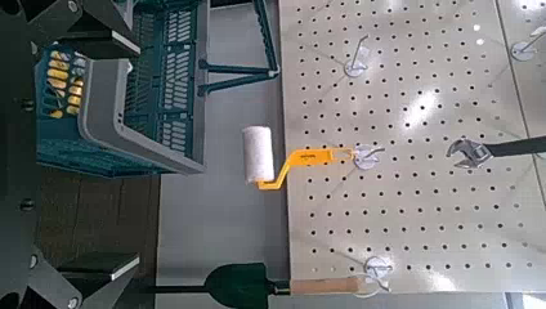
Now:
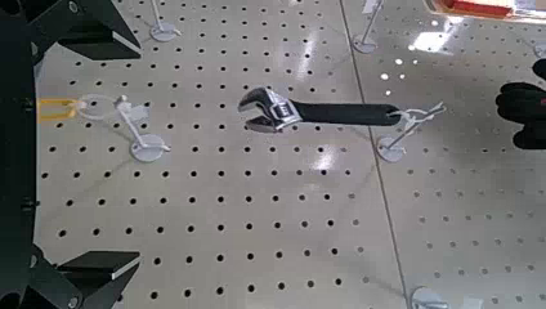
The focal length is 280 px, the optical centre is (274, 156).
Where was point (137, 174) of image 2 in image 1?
[361, 177]
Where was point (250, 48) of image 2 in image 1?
[420, 72]
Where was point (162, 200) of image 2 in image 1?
[381, 193]
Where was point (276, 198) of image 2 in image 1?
[454, 190]
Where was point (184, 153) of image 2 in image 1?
[388, 162]
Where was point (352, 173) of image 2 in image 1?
[512, 169]
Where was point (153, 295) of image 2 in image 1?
[386, 248]
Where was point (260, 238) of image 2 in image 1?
[446, 217]
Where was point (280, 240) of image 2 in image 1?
[460, 218]
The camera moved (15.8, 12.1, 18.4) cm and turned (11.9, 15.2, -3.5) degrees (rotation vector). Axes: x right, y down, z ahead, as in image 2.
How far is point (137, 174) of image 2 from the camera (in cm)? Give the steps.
In image 1: (361, 177)
Lens distortion: small
With the camera's turn undone = (361, 177) rotated by (-11.9, -15.2, 3.5) degrees = (282, 238)
Disparity in x = 282 − 137 = 145 px
Pixels from centre = 282 − 274 = 8 px
Depth = (focal length × move right − pixels from centre × move ahead) / disparity = (280 × 15.8 − 8 × 18.4) / 145 = (4424 − 147.2) / 145 = 4276.8 / 145 = 29.5 cm
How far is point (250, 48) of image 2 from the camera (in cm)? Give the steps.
In image 1: (420, 72)
Lens distortion: small
With the camera's turn undone = (420, 72) rotated by (-11.9, -15.2, 3.5) degrees = (334, 143)
Disparity in y = 143 − 48 = 95 px
Pixels from centre = 143 − 156 = -13 px
Depth = (focal length × move down − pixels from centre × move ahead) / disparity = (280 × 12.1 − (-13) × 18.4) / 95 = (3388 − (-239.2)) / 95 = 3627.2 / 95 = 38.2 cm
